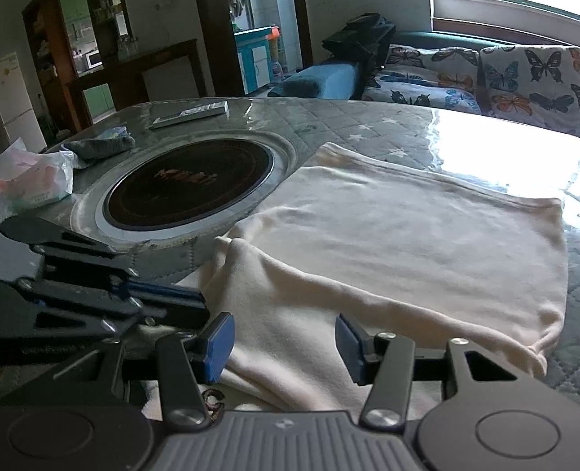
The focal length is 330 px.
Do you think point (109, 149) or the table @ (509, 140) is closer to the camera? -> the table @ (509, 140)
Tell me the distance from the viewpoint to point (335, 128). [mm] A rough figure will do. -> 480 millimeters
